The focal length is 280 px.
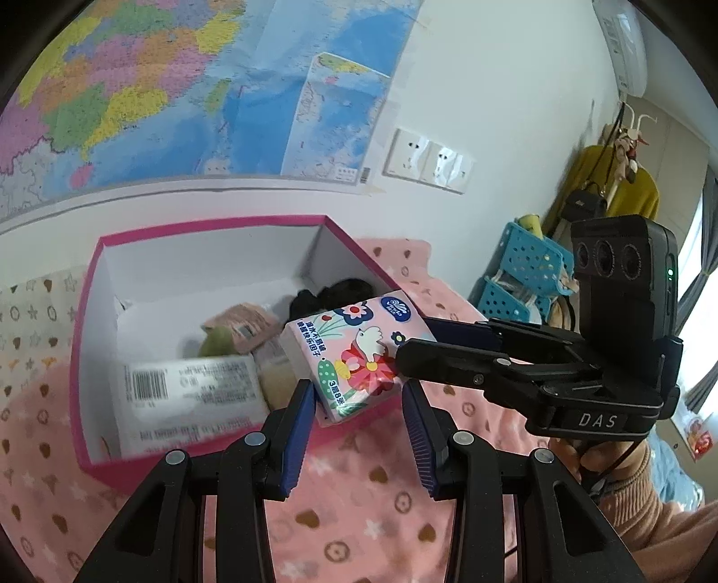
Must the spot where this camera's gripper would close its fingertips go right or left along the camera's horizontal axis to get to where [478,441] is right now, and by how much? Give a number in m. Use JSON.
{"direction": "right", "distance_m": 0.037}

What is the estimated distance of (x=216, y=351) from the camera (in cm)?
19.6

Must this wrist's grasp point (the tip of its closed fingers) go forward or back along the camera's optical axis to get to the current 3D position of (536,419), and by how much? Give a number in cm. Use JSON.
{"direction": "back", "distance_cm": 4.7}

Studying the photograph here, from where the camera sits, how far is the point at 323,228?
0.360 meters

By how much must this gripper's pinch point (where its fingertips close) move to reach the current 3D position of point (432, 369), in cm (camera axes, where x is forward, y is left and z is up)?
(-1.3, -3.2, 1.1)

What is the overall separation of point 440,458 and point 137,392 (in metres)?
0.183

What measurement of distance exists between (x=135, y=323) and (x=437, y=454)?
0.338 m

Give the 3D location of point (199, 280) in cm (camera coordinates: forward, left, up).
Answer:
(30.5, 20.3, 4.4)

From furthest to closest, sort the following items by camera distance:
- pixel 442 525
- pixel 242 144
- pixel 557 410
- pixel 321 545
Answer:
pixel 242 144
pixel 442 525
pixel 321 545
pixel 557 410

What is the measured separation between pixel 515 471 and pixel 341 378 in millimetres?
81

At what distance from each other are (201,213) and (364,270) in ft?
0.751

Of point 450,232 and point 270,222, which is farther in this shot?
point 450,232

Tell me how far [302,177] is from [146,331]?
28.9cm

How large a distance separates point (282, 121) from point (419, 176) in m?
0.278

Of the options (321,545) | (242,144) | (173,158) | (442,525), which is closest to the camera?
(321,545)

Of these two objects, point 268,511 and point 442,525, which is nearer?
point 268,511

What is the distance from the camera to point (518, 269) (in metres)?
0.805

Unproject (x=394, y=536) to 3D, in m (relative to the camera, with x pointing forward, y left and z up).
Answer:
(0.182, -0.030, -0.192)

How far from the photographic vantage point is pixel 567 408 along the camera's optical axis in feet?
0.256

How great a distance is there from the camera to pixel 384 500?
8.23 inches

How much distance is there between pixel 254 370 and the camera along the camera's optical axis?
0.670ft

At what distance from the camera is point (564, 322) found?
1.008 metres

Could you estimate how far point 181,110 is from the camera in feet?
0.644

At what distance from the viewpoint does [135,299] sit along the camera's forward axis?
25.8 centimetres

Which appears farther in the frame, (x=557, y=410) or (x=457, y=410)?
(x=457, y=410)

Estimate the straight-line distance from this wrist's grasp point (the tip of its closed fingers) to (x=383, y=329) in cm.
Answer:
3.2

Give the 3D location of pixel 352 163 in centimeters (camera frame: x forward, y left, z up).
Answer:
(37.9, 1.1, 23.3)
